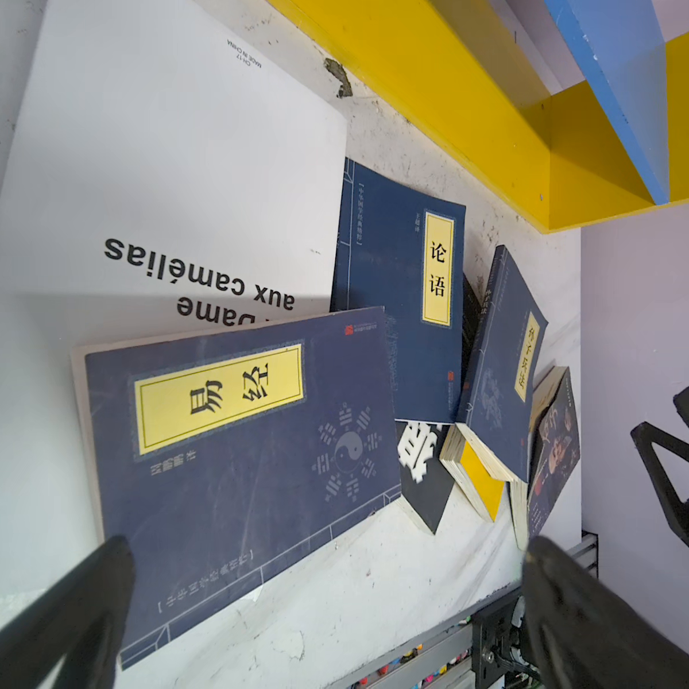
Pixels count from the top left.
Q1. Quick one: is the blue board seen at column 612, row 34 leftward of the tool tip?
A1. Nope.

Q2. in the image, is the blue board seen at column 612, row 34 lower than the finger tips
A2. Nope.

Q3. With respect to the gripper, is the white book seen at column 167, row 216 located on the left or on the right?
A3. It's left for the white book seen at column 167, row 216.

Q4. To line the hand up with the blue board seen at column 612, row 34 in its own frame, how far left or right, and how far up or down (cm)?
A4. It's 23.5 cm to the right and 15.4 cm up.

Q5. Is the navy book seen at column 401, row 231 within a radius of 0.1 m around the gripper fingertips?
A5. Nope.

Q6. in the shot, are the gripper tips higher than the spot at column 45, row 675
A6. Yep.

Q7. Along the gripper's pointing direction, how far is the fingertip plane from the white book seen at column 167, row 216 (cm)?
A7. 13.8 cm along the approach axis.

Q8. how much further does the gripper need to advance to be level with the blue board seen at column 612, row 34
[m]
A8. 0.323 m ahead.

